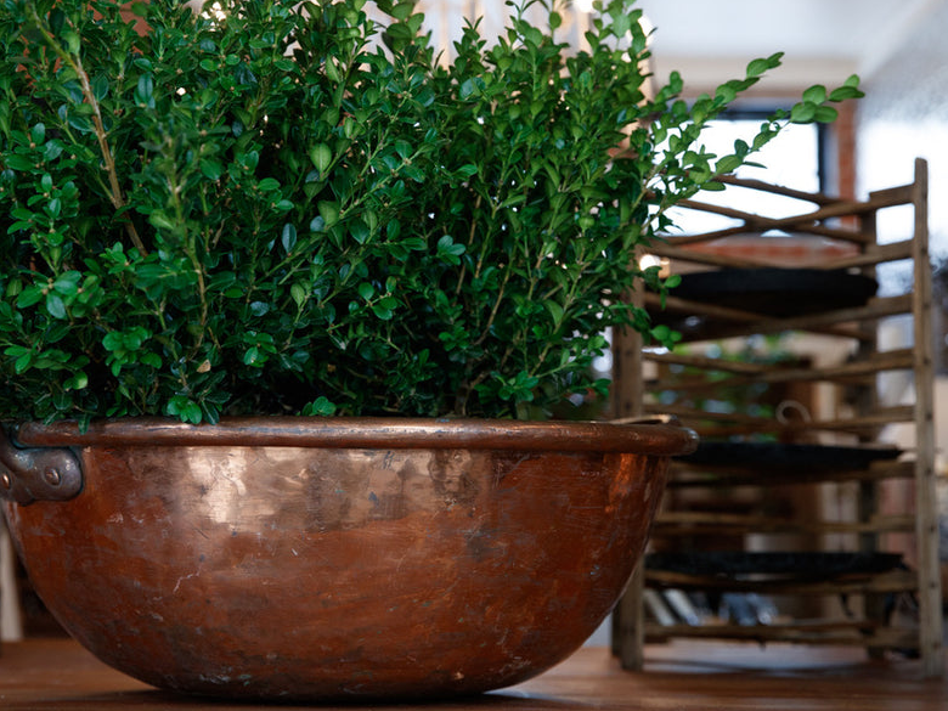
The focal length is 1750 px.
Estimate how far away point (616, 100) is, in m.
1.18
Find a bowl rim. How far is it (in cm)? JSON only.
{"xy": [377, 432], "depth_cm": 104.7}
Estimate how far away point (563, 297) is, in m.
1.15
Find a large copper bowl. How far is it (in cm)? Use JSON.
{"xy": [326, 543], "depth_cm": 105.8}
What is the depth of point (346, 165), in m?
1.08
